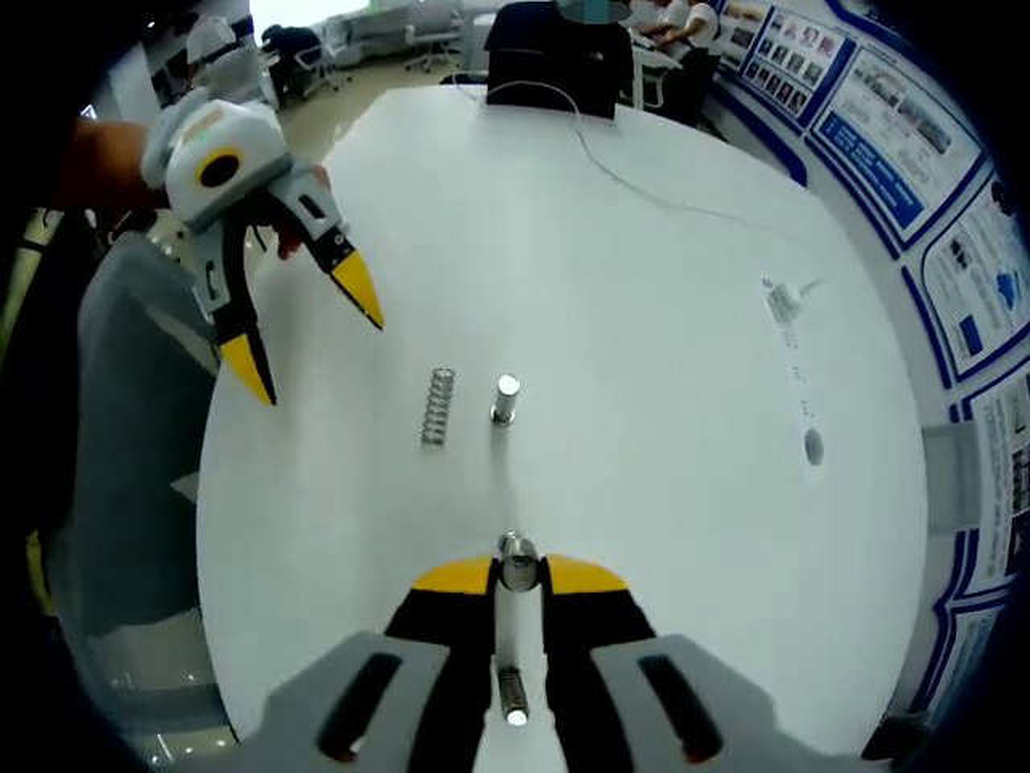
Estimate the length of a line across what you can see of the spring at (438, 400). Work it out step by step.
True size ~ 5.3 cm
Endpoints: (431, 443), (444, 368)
Apparent size = sqrt((444 - 431)**2 + (443 - 368)**2) = 76 px
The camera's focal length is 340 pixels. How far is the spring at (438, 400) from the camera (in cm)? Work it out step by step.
Distance from the camera = focal length * true size / apparent size = 340 * 5.3 / 76 = 23.7 cm
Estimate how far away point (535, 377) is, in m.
0.251
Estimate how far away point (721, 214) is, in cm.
37.3
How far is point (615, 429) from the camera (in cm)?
24.5
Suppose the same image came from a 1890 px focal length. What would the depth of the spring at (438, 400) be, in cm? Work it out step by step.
Distance from the camera = focal length * true size / apparent size = 1890 * 5.3 / 76 = 131.8 cm
